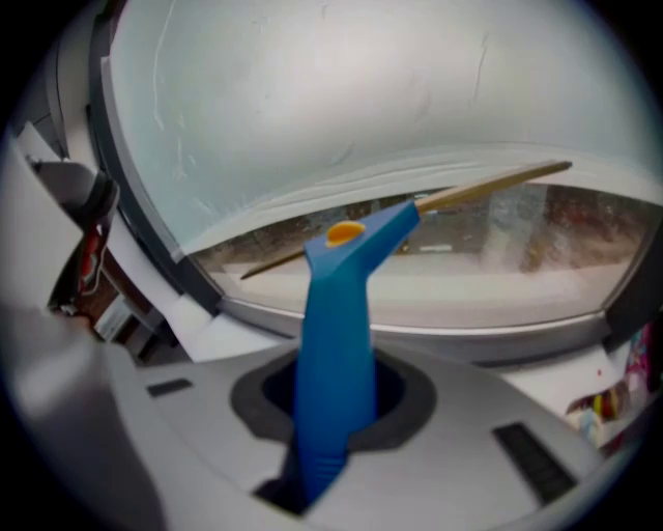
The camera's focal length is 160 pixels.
<question>Quick sanity check: point (x=233, y=351) more than 300 mm out from the camera?</question>
<answer>yes</answer>
<question>how far is point (x=407, y=131) from point (x=356, y=201) in real life
Roughly is fine. Tell me briefly.</question>
<answer>The Euclidean distance from point (x=356, y=201) to point (x=407, y=131) measures 97 mm.</answer>
<question>how far away is point (x=207, y=307) from the camera in this shot
Roughly is fine. Tell me briefly.</question>
<answer>Looking through the camera, point (x=207, y=307) is about 688 mm away.</answer>
<question>Compute the depth of point (x=356, y=201) in camera coordinates. Roughly is fine. Tell me briefly.</question>
<answer>Point (x=356, y=201) sits 185 mm from the camera.</answer>
